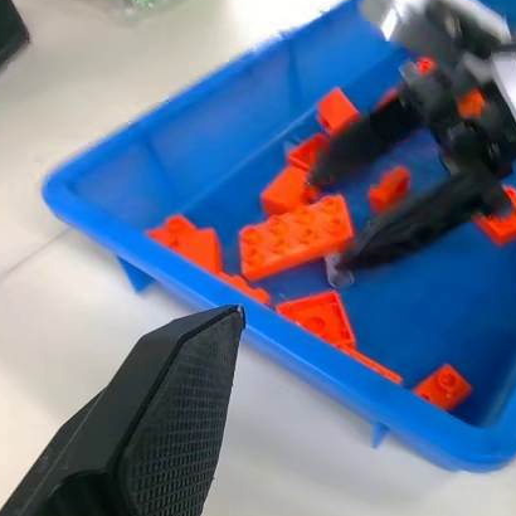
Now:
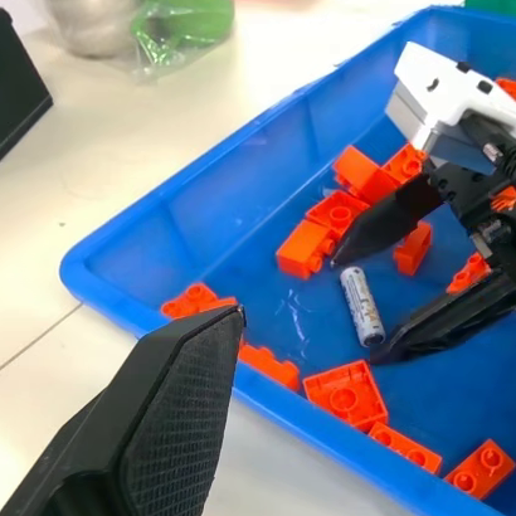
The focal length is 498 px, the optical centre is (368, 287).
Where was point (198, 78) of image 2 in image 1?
[182, 22]
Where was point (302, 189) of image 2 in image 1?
[285, 133]
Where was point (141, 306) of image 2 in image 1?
[125, 226]
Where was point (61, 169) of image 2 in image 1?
[40, 104]
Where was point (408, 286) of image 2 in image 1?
hidden
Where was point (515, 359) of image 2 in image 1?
[479, 297]
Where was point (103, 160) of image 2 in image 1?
[84, 98]
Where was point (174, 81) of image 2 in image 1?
[157, 23]
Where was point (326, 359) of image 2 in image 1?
[300, 291]
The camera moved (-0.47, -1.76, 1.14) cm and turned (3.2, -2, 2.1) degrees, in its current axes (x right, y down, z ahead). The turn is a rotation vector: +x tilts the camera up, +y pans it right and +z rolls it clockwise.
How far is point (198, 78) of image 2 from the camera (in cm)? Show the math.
Match in image 1: (182, 22)
Lens distortion: too large to triangulate
Depth by eye ≈ 46.1 cm
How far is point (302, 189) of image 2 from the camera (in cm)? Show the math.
Match in image 1: (285, 133)
Lens distortion: small
Corrected for the turn = (285, 133) rotated by (-3.2, 2, -2.1) degrees = (299, 166)
Disparity in y = 166 − 189 = -23 px
Pixels from centre = 166 − 287 = -121 px
Depth = (focal length × move down − pixels from centre × move ahead) ÷ disparity = (498 × (-1.76) − (-121) × 1.14) ÷ (-23) = (-876.48 − (-137.94)) ÷ (-23) = -738.54 ÷ (-23) = 32.1 cm
